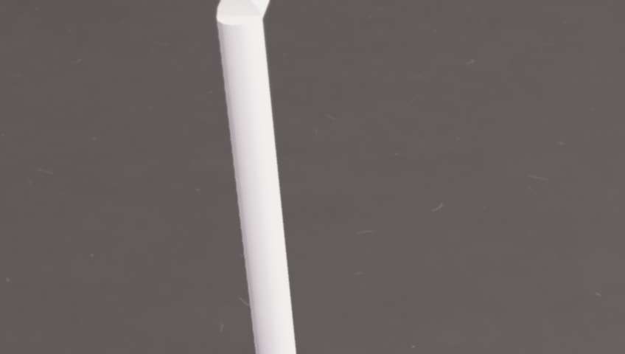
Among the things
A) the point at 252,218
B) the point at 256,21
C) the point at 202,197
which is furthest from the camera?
the point at 202,197

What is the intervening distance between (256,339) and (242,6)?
4.22 inches

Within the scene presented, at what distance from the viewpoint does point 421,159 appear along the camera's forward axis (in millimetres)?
1264

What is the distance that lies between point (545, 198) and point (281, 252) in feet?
2.393

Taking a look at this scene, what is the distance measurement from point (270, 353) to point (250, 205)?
0.170 feet

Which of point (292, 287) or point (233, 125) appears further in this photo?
point (292, 287)

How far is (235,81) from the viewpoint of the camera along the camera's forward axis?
1.421ft

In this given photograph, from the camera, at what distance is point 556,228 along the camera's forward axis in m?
1.115

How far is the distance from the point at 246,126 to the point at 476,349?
52.8 cm

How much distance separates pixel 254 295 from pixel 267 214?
2.9 centimetres

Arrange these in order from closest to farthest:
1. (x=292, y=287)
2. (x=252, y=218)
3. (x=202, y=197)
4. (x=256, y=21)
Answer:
(x=256, y=21) → (x=252, y=218) → (x=292, y=287) → (x=202, y=197)

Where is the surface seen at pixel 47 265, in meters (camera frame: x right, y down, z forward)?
(-0.179, 0.060, 1.091)

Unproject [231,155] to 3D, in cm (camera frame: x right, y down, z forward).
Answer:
(-6.5, -1.7, 129.3)

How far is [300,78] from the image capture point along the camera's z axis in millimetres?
1493

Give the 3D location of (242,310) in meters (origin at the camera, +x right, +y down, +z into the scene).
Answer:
(-0.044, 0.084, 1.007)

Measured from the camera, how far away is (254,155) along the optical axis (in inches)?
17.49

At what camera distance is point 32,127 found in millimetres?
1383

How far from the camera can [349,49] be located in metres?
1.584

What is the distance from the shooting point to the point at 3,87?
1.506 metres

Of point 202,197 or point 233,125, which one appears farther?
point 202,197

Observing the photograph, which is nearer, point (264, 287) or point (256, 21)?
point (256, 21)

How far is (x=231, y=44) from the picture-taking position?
0.428 metres
